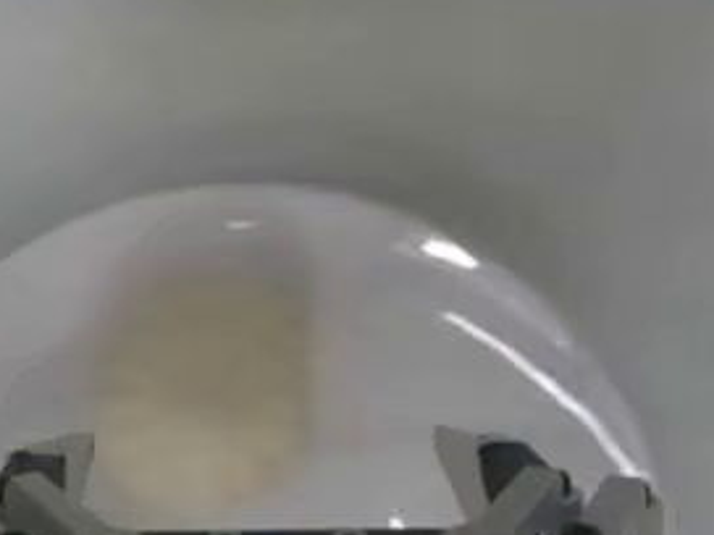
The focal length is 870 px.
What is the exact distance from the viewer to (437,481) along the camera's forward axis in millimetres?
321

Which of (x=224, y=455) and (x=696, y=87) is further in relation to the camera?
(x=696, y=87)

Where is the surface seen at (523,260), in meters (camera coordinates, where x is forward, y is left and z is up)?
(0.336, -0.060, 0.003)

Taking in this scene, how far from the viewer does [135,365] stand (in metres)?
0.30

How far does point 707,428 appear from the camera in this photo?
34.7cm

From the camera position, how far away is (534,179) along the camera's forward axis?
33.9 cm

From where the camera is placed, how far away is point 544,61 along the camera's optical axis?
13.44 inches

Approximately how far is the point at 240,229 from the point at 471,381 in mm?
99

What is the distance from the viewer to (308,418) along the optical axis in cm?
31.3

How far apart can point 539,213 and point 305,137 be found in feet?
0.30

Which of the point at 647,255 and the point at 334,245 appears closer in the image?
the point at 334,245

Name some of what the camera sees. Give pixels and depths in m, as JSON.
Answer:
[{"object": "blurred baozi", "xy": [208, 371], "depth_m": 0.305}]

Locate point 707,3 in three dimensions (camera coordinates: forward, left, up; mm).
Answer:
(354, -133, 102)

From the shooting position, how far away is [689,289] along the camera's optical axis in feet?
1.14

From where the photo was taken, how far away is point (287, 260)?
1.007 feet

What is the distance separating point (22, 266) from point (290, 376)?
10.1 cm
